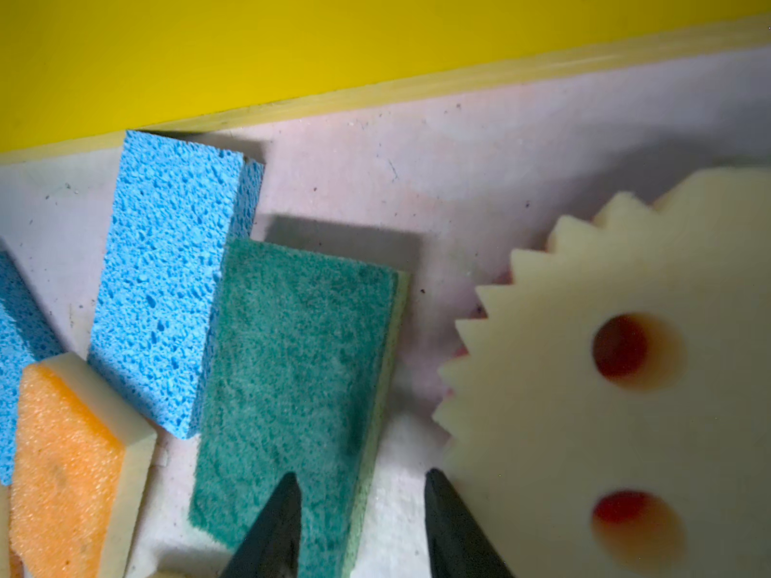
To push the dark green sponge seen at (288,360) away from the round smiley sponge seen at (638,400), should I put my hand on the right or left side of the dark green sponge seen at (288,360), as seen from the camera? Answer: right
Considering only the round smiley sponge seen at (638,400) and the dark green sponge seen at (288,360), is the dark green sponge seen at (288,360) in the foreground or the background? Answer: the background
Suppose the dark green sponge seen at (288,360) got nudged directly away from the round smiley sponge seen at (638,400). Would it move to the right or left in the image? Answer: left
Is the sign of range_to(the round smiley sponge seen at (638,400)) minus range_to(the dark green sponge seen at (288,360)) negative or positive? Answer: negative
